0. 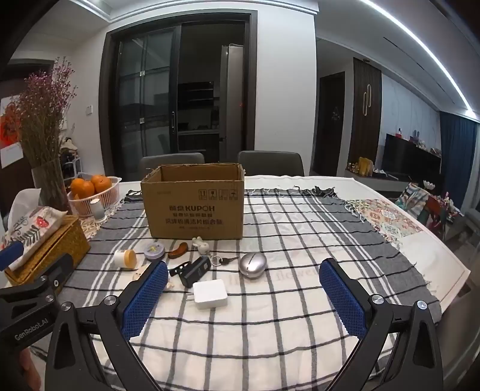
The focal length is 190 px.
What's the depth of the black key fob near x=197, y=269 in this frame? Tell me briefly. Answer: About 0.320 metres.
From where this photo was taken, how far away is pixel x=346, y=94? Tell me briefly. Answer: 2.311 metres.
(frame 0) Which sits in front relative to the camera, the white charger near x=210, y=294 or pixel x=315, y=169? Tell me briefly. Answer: Going with the white charger near x=210, y=294.
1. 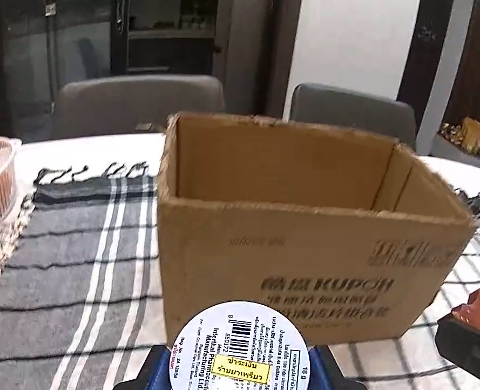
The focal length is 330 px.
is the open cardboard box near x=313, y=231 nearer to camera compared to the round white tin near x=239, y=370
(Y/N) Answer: N
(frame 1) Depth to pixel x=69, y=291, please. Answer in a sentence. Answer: That's 0.296 metres.
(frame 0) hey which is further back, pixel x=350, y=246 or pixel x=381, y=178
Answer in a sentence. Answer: It's pixel x=381, y=178.
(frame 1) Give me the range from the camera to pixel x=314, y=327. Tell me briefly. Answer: Looks like 0.252 metres.
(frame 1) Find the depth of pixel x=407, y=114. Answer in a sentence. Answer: I'd estimate 0.819 metres.
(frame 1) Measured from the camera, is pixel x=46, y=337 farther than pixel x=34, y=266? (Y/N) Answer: N
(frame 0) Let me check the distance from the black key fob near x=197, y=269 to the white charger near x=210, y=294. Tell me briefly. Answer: 0.061 metres or so.
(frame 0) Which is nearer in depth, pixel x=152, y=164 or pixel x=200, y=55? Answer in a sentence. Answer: The closer one is pixel x=152, y=164.
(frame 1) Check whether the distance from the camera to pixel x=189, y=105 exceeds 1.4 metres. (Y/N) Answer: N
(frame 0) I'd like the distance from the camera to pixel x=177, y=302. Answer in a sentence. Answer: That's 0.276 metres.
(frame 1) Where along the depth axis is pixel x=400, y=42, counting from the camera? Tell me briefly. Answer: Close to 1.406 metres.
